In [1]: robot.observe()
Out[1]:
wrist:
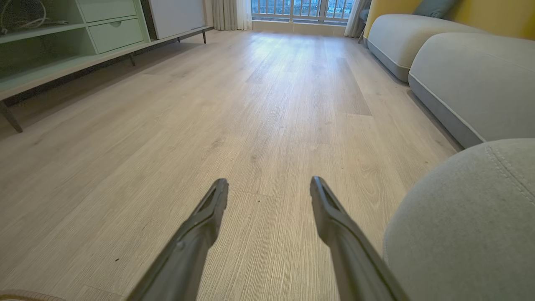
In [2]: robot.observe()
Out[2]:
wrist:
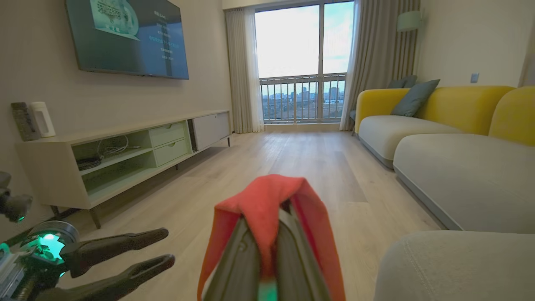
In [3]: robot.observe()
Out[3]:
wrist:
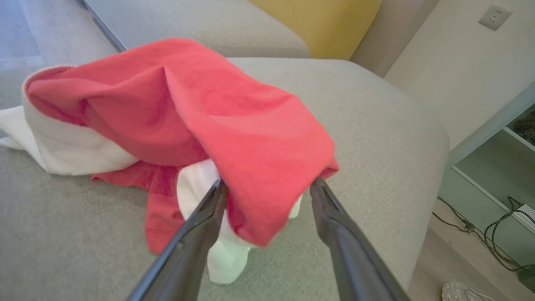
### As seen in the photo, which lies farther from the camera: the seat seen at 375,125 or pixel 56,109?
the seat seen at 375,125

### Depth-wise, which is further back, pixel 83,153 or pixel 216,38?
pixel 216,38

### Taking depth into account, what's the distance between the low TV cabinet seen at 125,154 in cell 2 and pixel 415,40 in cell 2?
around 413.4 centimetres

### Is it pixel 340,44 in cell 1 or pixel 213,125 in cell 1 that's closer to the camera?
pixel 213,125 in cell 1

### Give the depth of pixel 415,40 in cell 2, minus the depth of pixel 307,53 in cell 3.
236.2 centimetres

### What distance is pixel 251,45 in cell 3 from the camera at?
around 63.1 centimetres

